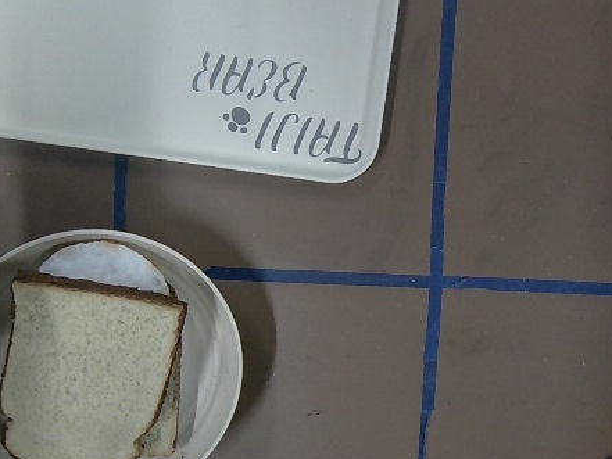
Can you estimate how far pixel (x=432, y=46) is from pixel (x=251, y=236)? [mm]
198 millimeters.

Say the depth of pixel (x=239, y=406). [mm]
511 millimeters.

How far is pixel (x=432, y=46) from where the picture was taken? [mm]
480 millimeters.

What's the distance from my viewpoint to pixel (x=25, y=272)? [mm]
477 millimeters.

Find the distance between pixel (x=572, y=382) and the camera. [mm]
485 millimeters.

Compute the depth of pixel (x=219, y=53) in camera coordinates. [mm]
492 millimeters.

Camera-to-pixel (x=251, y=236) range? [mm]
502 millimeters.

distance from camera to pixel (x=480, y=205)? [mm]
484 millimeters.

